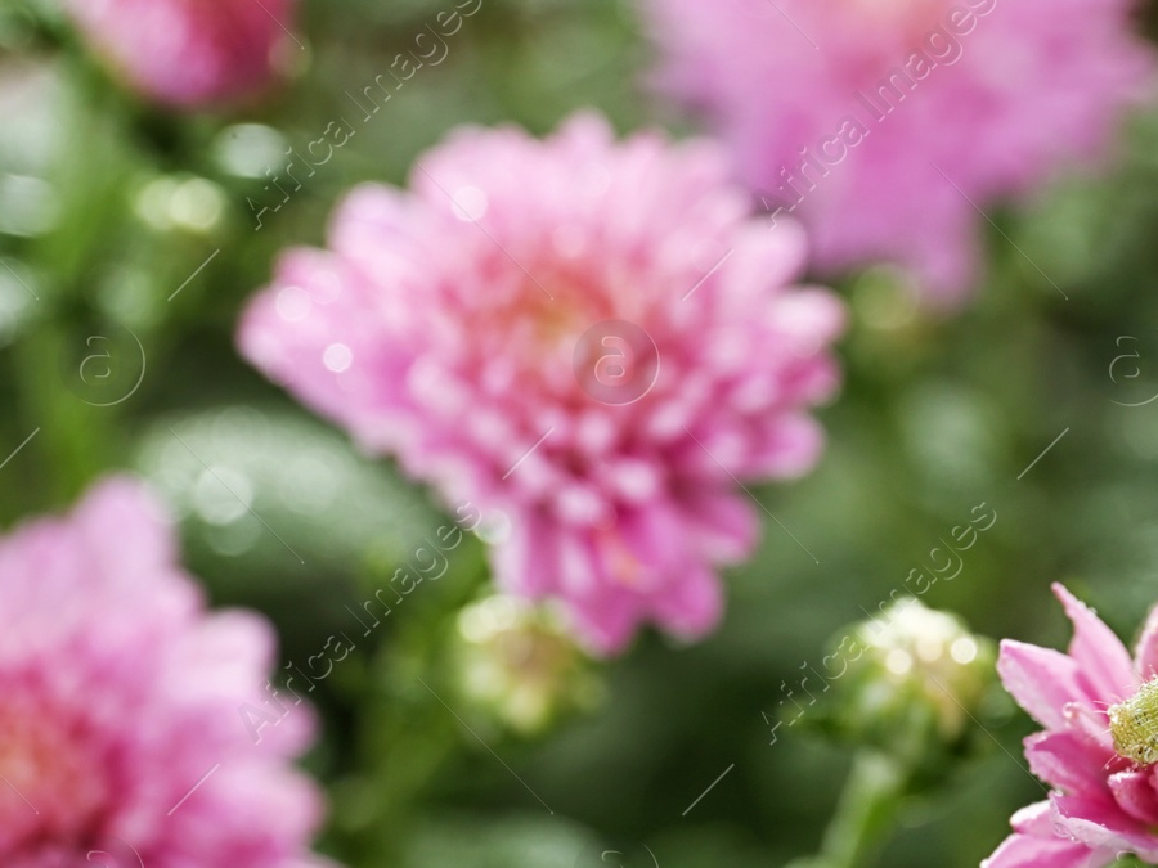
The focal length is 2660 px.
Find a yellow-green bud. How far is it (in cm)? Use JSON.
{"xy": [910, 682], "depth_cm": 20.2}
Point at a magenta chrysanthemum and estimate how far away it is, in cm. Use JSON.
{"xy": [568, 356], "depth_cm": 21.9}
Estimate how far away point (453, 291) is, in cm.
22.2
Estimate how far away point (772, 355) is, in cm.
22.2
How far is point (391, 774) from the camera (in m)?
0.24
